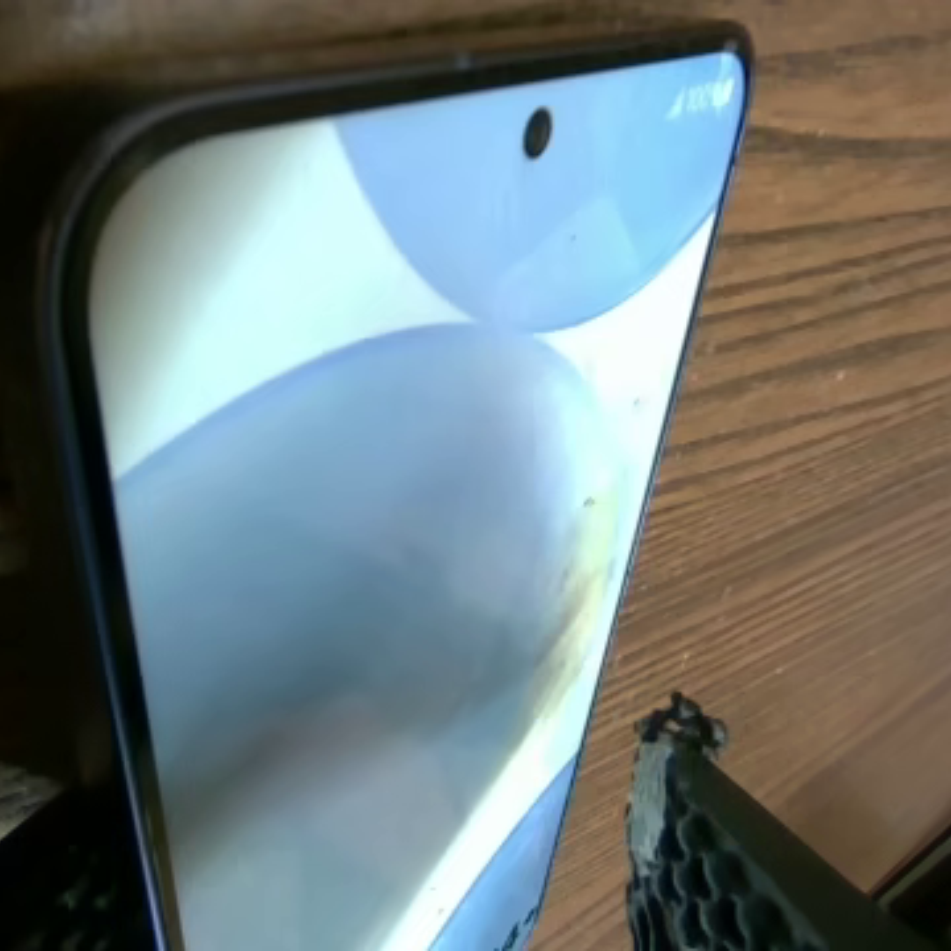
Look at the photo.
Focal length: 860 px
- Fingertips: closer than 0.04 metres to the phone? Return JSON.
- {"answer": false}
